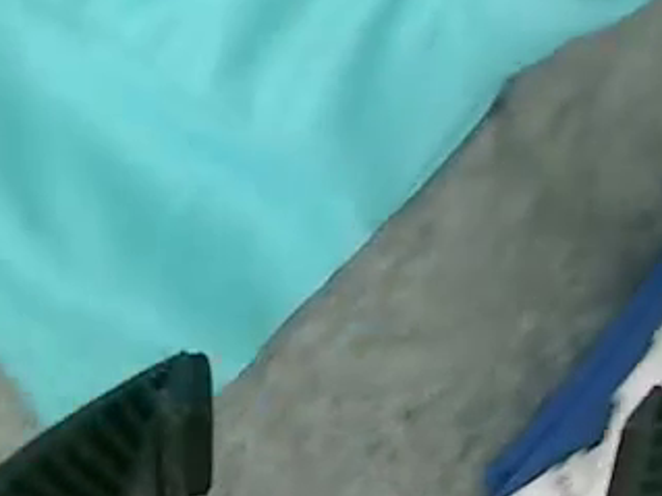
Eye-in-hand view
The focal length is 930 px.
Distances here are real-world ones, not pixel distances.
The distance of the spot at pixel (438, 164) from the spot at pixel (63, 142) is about 3.6 inches.
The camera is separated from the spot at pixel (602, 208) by 9.6 inches.
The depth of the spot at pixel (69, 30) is 8.4 inches.
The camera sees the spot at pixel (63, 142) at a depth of 8.6 inches.
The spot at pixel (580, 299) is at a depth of 9.9 inches.
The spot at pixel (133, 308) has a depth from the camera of 9.1 inches.
